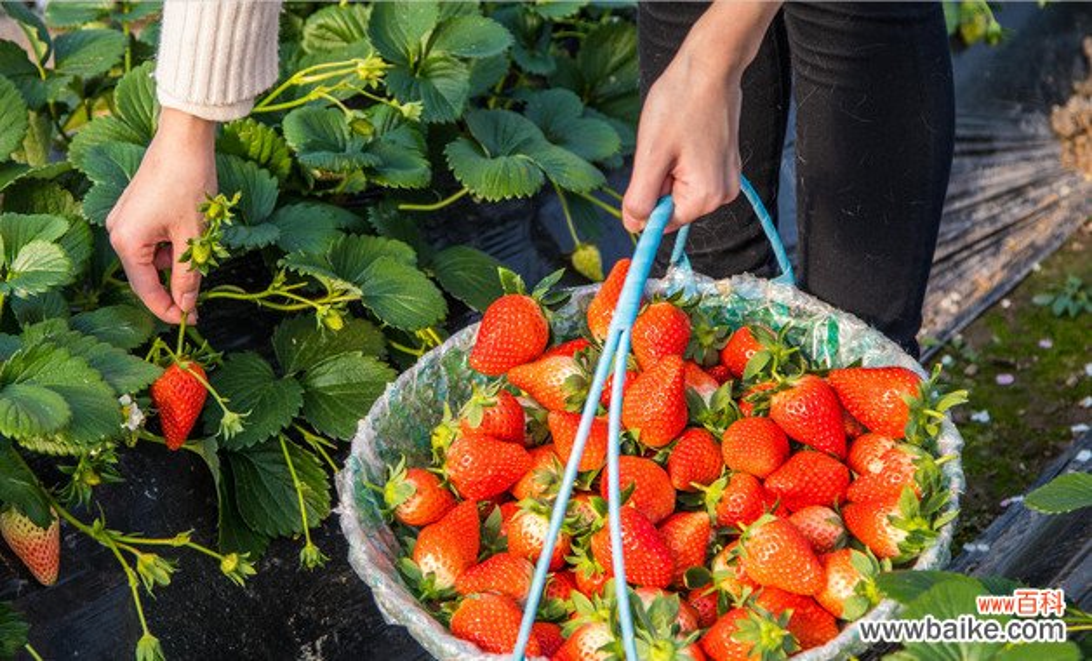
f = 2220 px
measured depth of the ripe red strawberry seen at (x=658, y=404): 108.3 centimetres
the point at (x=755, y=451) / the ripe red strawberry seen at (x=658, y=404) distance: 5.2 centimetres
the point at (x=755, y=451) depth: 107.9 centimetres
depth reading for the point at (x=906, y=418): 108.6 centimetres
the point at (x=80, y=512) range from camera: 118.5 centimetres
